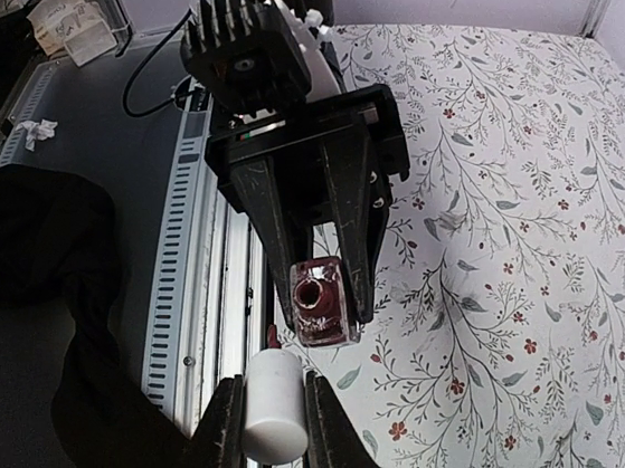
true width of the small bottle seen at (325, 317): 2.0 centimetres
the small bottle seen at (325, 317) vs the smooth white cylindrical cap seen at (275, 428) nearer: the smooth white cylindrical cap
